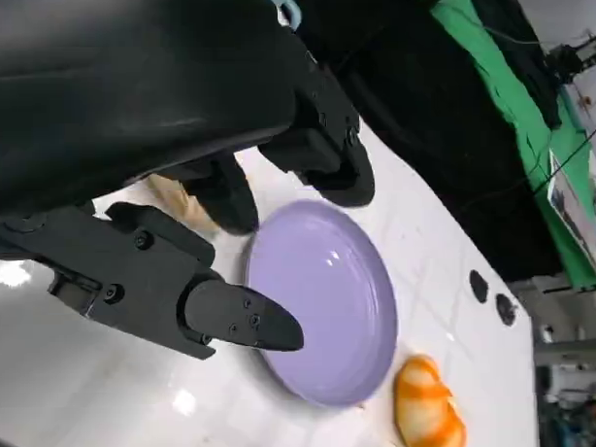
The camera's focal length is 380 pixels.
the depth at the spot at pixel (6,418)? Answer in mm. 205
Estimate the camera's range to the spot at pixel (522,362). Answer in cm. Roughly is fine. 66
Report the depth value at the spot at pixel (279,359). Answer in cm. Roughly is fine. 32
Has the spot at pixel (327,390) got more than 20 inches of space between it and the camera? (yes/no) No.
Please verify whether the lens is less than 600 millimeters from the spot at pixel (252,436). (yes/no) Yes.
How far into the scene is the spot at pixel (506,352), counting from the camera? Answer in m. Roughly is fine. 0.63
